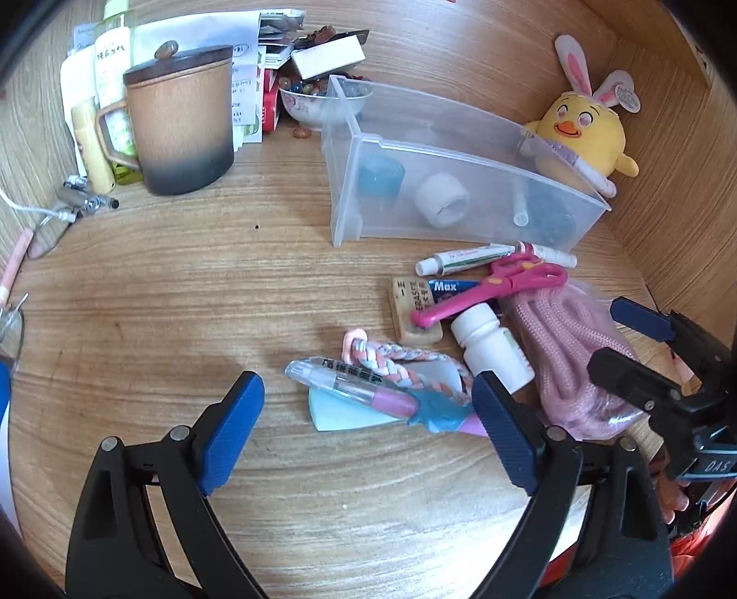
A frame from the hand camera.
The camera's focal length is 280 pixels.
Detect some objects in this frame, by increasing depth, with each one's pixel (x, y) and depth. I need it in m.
pink pen: [398, 404]; 0.106 m
white plastic bottle: [488, 345]; 0.129 m
pink rope bundle: [562, 327]; 0.134 m
clear plastic bin: [401, 162]; 0.137 m
beige eraser: [406, 295]; 0.155 m
white tube: [443, 263]; 0.172 m
pink scissors: [516, 272]; 0.176 m
white tube: [521, 217]; 0.192 m
white tube: [547, 254]; 0.212 m
white bowl: [312, 112]; 0.243 m

